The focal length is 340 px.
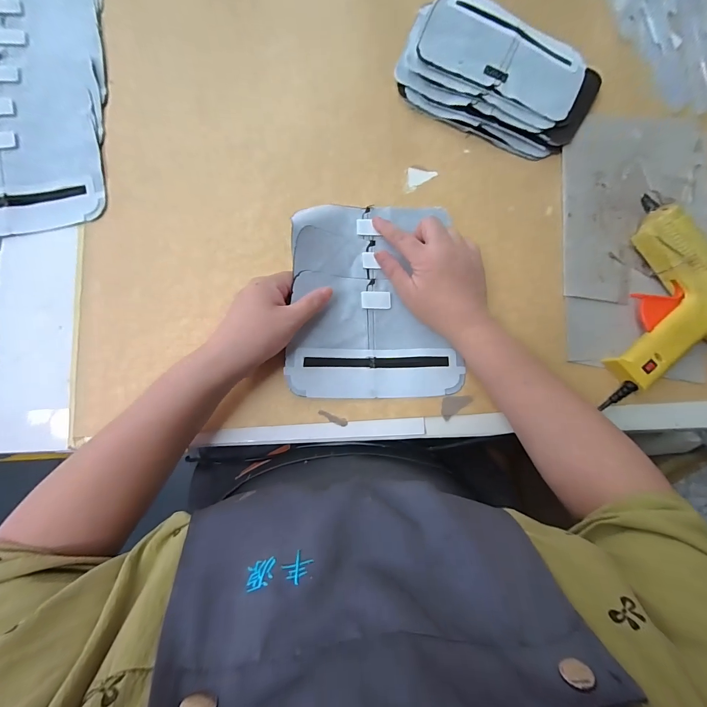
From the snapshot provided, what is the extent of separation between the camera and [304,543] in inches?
8.28

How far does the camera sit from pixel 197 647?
0.167m

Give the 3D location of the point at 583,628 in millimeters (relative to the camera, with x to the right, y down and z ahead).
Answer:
(123, 148, 184)

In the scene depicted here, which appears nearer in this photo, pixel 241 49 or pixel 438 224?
pixel 438 224

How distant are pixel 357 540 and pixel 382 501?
0.036m

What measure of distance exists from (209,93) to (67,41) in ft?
0.573

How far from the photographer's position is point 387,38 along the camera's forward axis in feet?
1.401

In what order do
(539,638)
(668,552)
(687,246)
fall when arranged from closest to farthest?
(539,638), (668,552), (687,246)

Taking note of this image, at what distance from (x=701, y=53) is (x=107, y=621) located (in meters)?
0.815

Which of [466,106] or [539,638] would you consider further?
[466,106]

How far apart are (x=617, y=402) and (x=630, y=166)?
11.28 inches

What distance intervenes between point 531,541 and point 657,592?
0.232 ft

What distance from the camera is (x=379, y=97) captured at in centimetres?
41.5

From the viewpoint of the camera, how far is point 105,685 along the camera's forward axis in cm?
15.3

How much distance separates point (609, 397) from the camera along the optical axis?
0.379 meters

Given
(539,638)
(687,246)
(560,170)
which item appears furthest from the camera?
(560,170)

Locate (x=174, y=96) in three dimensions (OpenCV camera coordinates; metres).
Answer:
(-0.215, -0.310, 0.414)

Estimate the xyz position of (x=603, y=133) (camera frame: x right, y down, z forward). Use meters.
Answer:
(0.302, -0.266, 0.415)

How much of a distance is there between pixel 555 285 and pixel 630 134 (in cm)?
21.6

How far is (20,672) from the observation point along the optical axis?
0.164 metres

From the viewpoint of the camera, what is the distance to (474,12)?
0.418 m

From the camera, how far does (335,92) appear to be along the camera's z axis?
1.358ft

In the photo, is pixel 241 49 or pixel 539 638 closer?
pixel 539 638
